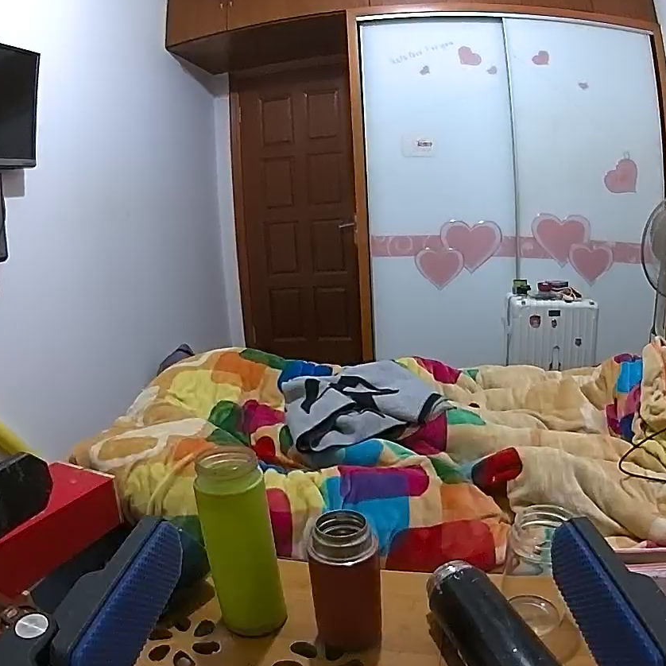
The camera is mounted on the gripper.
To widen the gap between the bottle at (239, 541) and the flask by moving only the flask, should it be shoved right or left in the image?
Options: left | right
=> right
If the camera were centred on the bottle at (239, 541) and should pan to centre the flask, which pan direction would be an error, left or right?
Options: right | left
=> left
